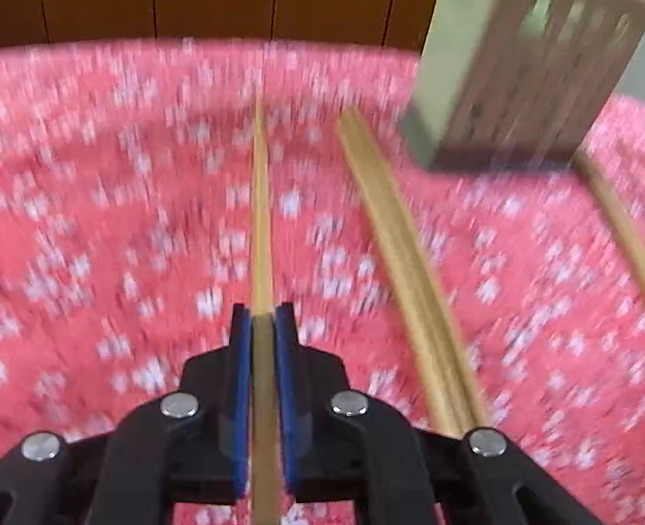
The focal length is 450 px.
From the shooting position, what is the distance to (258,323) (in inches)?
4.83

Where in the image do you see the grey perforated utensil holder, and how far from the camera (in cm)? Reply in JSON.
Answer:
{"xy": [519, 69], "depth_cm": 20.5}

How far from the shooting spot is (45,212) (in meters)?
0.191

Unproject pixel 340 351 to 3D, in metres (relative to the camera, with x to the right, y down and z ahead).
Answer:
(0.008, 0.036, 0.180)

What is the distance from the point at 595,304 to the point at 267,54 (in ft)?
0.924

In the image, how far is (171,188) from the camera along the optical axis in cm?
21.5

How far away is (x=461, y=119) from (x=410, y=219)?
0.212 feet

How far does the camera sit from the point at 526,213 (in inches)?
9.84

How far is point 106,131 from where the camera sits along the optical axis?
9.15 inches

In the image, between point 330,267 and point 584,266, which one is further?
point 584,266

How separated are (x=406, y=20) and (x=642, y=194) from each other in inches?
50.14

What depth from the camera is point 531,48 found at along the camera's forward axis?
194 mm

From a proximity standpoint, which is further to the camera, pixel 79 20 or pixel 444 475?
pixel 79 20

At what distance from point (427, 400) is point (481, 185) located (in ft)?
0.466

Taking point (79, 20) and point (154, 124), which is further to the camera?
point (79, 20)

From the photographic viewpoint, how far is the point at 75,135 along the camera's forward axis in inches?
8.92

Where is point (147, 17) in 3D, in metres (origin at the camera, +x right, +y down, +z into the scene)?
(-0.535, -0.761, 1.174)

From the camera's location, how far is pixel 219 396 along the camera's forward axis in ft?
0.276

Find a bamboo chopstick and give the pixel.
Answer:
[262,199]
